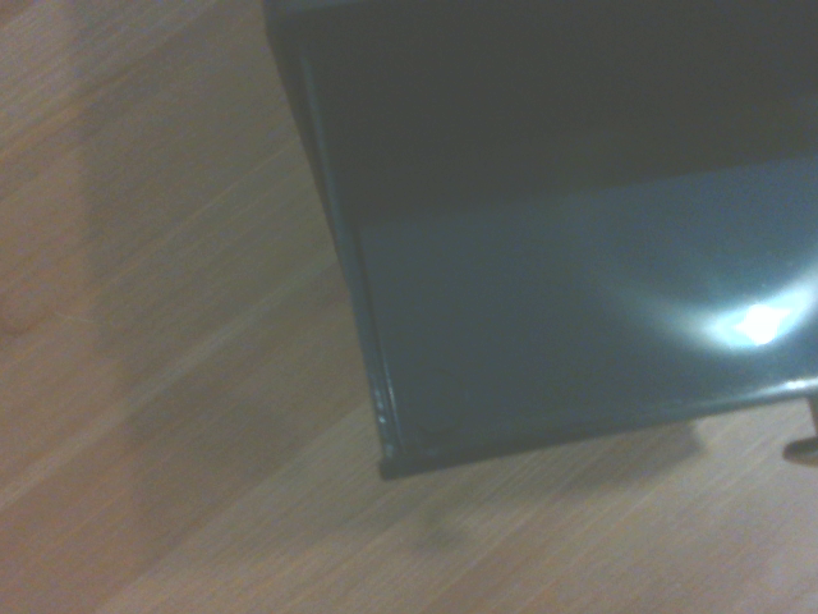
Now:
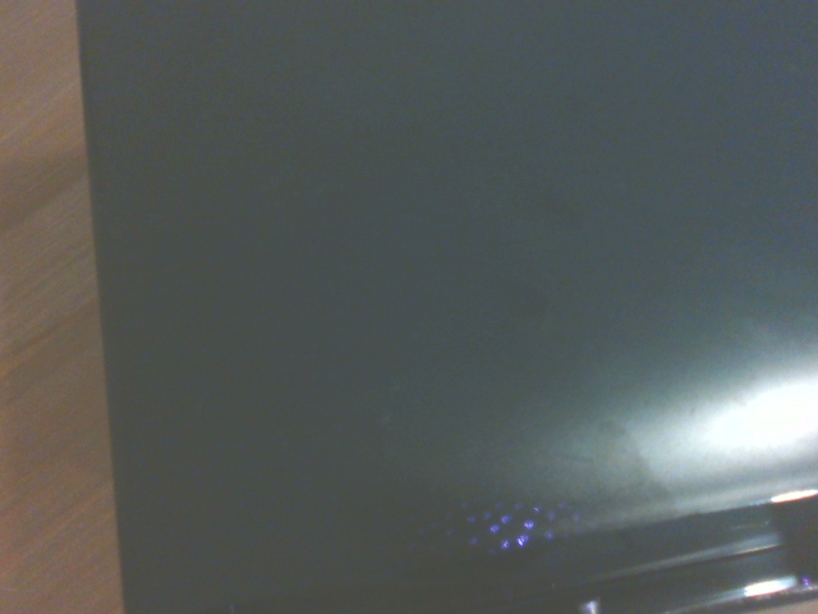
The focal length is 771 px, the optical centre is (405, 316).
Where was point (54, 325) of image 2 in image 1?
[126, 69]
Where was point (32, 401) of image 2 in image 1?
[105, 142]
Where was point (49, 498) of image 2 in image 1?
[124, 235]
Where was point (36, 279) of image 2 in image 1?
[107, 24]
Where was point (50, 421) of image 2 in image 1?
[124, 161]
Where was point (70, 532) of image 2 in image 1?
[147, 268]
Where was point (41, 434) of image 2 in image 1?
[115, 174]
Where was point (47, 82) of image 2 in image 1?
out of view
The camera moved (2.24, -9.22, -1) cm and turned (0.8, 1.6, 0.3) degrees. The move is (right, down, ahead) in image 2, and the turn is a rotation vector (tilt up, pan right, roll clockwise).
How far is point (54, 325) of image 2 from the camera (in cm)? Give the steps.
Same point in image 1: (126, 69)
Lens distortion: small
Corrected for the turn = (126, 69) rotated by (-0.8, -1.6, -0.3) degrees = (101, 80)
Disparity in y = 80 - 325 = -245 px
Pixels from centre = 80 - 316 = -236 px
Depth = (focal length · move down - pixels from centre · move ahead) / disparity = (771 · (-9.22) - (-236) · (-1)) / (-245) = (-7108.62 - 236) / (-245) = -7344.62 / (-245) = 30.0 cm
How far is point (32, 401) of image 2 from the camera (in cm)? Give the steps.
Same point in image 1: (105, 142)
Lens distortion: small
Corrected for the turn = (105, 142) rotated by (-0.8, -1.6, -0.3) degrees = (80, 153)
Disparity in y = 153 - 401 = -248 px
Pixels from centre = 153 - 316 = -163 px
Depth = (focal length · move down - pixels from centre · move ahead) / disparity = (771 · (-9.22) - (-163) · (-1)) / (-248) = (-7108.62 - 163) / (-248) = -7271.62 / (-248) = 29.3 cm
